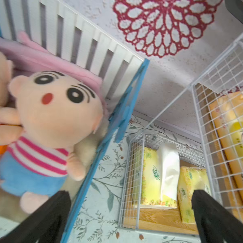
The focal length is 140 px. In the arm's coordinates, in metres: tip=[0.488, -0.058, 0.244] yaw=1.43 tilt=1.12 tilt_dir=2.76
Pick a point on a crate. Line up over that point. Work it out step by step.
Crate: pixel (128, 109)
Spot straight below the gripper: (80, 211)
Gap right in the image ≈ 0.007 m
Gap up in the image ≈ 0.099 m
Image right, in the arm's axes = (cos(yaw), sin(yaw)) = (cos(1.43), sin(1.43)) = (0.140, 0.990)
Image up, in the arm's axes = (-sin(yaw), cos(yaw)) = (-0.990, 0.140)
Move = gap right × image right + gap up × image up = 0.007 × (0.140, 0.990) + 0.099 × (-0.990, 0.140) = (-0.097, 0.021) m
Goal = tip + move = (0.488, -0.058) + (-0.097, 0.021) = (0.391, -0.037) m
Length of the move = √((-0.097)² + 0.021²) = 0.099 m
Lined up before moving (within 0.02 m)? 0.099 ≥ 0.02, so no
